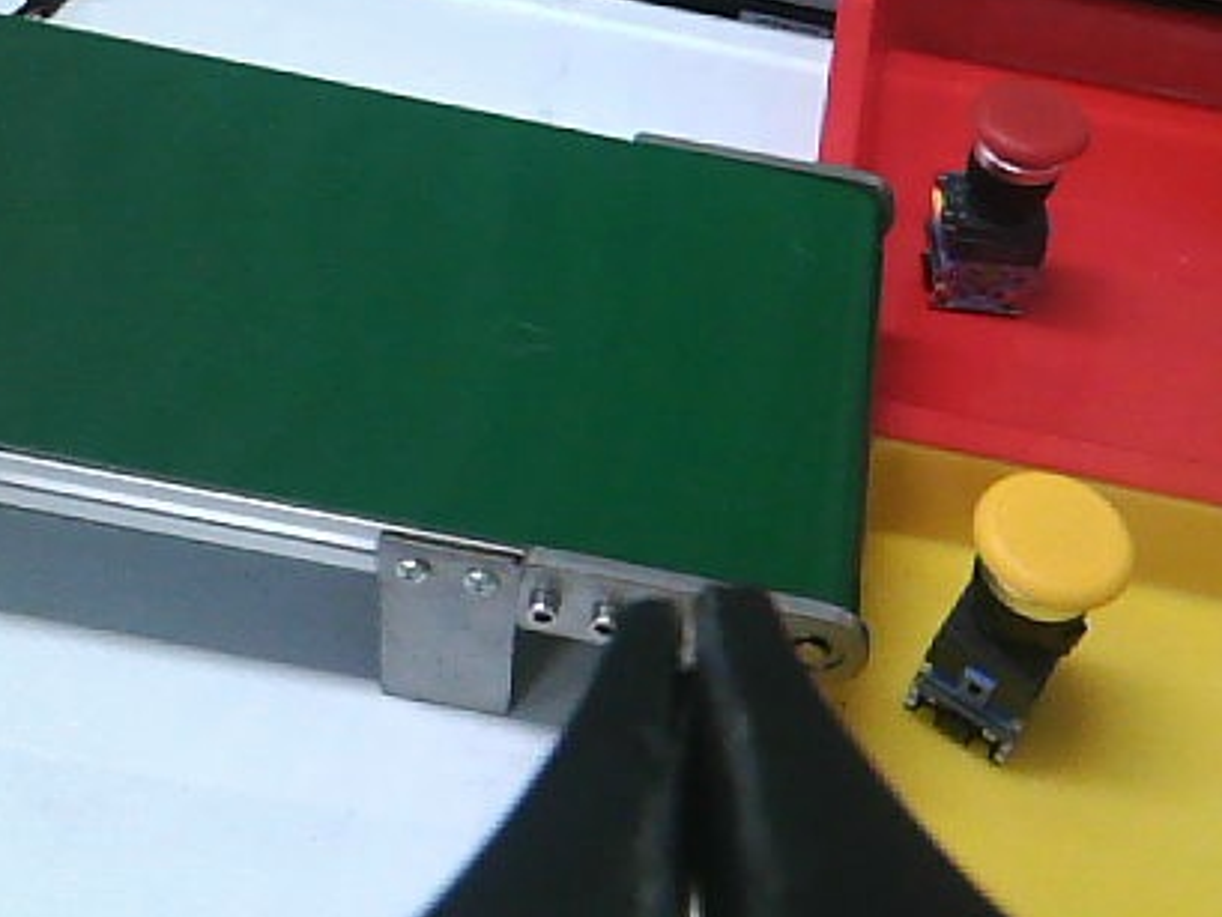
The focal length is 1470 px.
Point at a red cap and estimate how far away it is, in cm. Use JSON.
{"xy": [1035, 126], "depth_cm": 45.6}
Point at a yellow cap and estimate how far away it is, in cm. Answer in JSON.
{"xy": [1047, 536], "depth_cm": 34.4}
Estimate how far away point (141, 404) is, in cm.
34.5
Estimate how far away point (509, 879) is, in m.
0.07
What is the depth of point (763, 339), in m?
0.39
